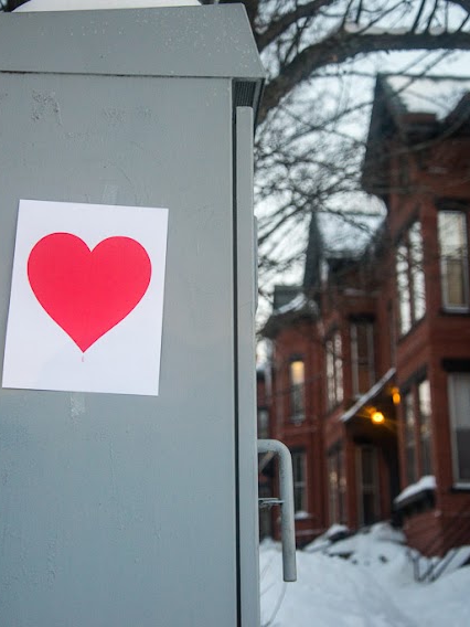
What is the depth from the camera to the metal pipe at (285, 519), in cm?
278.3
